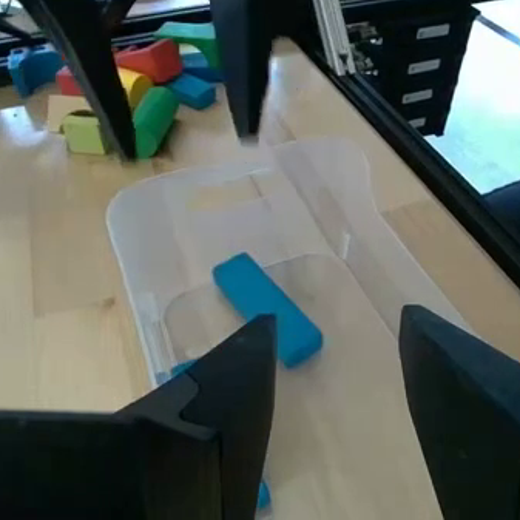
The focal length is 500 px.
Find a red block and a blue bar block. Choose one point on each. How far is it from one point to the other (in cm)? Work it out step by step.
Red block: pixel (156, 62), depth ≈ 44.2 cm
Blue bar block: pixel (195, 90), depth ≈ 44.8 cm
Gap across the image ≈ 4.0 cm
Depth gap = 44.8 - 44.2 = 0.6 cm
Total distance = √(gap across the image² + depth gap²) = √(4.0² + 0.6²) = 4.0 cm
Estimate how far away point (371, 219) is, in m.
0.349
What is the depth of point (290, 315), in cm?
27.1
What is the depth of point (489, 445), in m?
0.067
